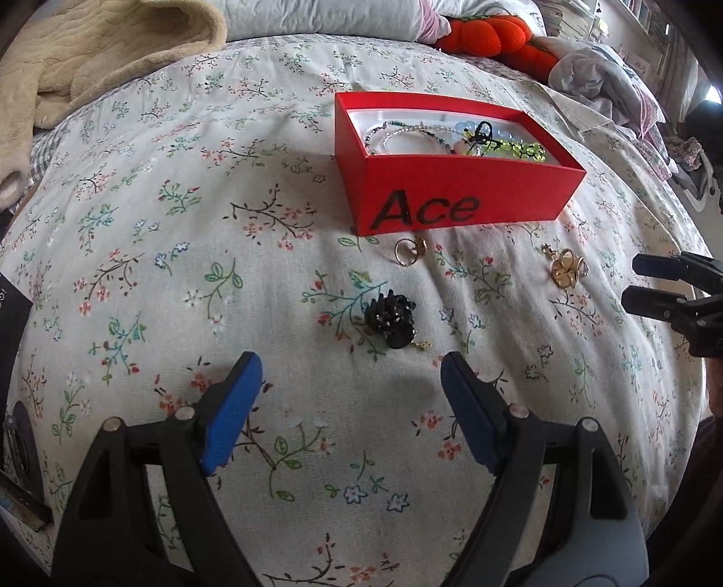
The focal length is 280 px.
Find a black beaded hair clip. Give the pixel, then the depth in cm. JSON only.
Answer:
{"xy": [391, 323], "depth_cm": 12.4}

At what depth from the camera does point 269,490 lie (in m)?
0.085

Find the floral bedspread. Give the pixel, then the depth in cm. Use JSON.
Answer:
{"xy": [190, 253], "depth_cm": 14.0}

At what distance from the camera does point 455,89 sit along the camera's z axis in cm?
35.2

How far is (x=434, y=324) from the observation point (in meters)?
0.139

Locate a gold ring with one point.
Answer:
(409,251)

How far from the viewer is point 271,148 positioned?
197mm

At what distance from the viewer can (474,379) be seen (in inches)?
3.41

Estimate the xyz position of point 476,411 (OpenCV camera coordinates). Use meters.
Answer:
(0.040, 0.040, 0.074)

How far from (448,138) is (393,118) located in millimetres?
42

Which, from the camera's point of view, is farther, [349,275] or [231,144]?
[231,144]

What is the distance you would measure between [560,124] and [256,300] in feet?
2.032

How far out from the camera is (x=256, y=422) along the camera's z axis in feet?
0.341

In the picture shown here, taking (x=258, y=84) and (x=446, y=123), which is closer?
(x=446, y=123)

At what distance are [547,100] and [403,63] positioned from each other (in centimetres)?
33.5

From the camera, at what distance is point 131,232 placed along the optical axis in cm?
14.8

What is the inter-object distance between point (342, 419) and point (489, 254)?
0.424ft

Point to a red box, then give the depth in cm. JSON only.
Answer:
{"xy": [452, 199], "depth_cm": 15.0}

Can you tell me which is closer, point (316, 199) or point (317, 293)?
point (317, 293)

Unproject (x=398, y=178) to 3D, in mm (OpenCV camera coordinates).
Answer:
(25, -53, 131)

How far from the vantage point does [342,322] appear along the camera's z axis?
13.5 centimetres
